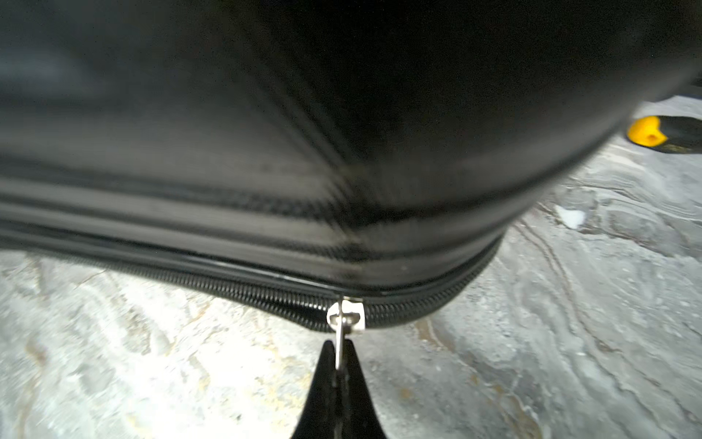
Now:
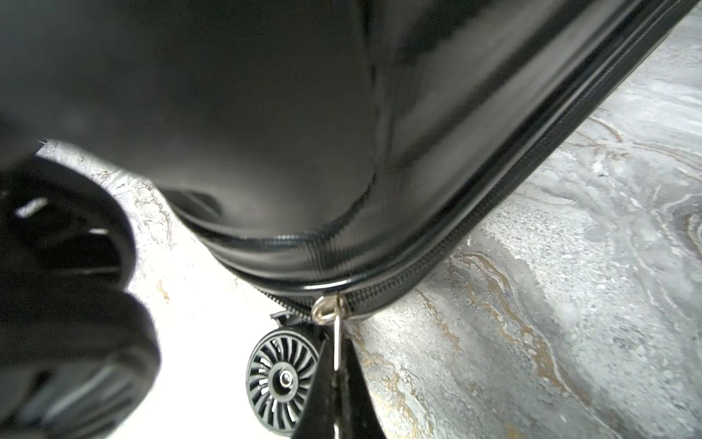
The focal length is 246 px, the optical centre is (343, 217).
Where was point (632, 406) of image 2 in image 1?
[486, 347]
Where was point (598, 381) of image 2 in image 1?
[464, 334]
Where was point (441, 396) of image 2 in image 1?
hidden
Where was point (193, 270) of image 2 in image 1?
[79, 317]
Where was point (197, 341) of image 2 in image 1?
[89, 398]
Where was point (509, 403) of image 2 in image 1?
[405, 371]
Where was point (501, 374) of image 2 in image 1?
[397, 348]
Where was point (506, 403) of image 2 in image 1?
[403, 371]
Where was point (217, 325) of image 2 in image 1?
[114, 373]
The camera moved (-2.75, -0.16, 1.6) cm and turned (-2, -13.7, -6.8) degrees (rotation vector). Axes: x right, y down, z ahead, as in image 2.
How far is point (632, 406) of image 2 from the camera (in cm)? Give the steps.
In image 1: (486, 347)
Lens distortion: small, but non-square pixels can throw off triangulation
Estimated depth: about 13.3 cm
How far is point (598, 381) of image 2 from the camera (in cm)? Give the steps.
In image 1: (464, 334)
Lens distortion: small, but non-square pixels can throw off triangulation
Estimated depth: about 14.0 cm
